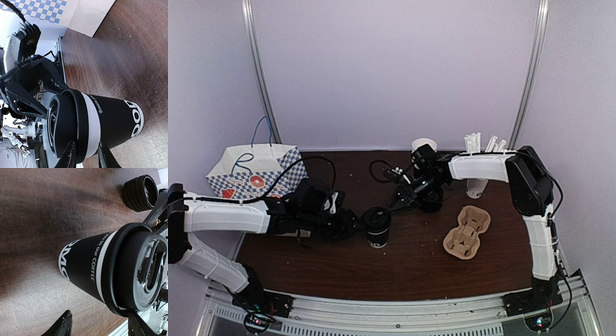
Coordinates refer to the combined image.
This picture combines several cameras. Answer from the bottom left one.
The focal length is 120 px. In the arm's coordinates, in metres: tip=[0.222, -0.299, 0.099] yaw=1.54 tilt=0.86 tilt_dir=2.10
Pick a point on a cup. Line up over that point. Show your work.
Cup: pixel (89, 267)
Where the gripper would land: (55, 290)
Gap right in the picture: about -0.006 m (measured parallel to the ground, though from here the point appears right of the landing spot)
Gap up in the picture: about 0.043 m
Picture right, in the arm's axes = (cos(yaw), sin(yaw)) = (cos(1.54), sin(1.54)) = (0.031, 1.000)
Picture up, in the arm's axes = (-sin(yaw), cos(yaw)) = (-1.000, 0.031)
Move = gap right * picture right + gap up * picture up = -0.006 * (0.031, 1.000) + 0.043 * (-1.000, 0.031) = (-0.043, -0.005) m
Target = tip + move = (0.222, -0.299) + (-0.043, -0.005) = (0.179, -0.304) m
Distance to move = sqrt((-0.043)^2 + (-0.005)^2) = 0.043 m
Lined up already (within 0.02 m)? 0.043 >= 0.02, so no
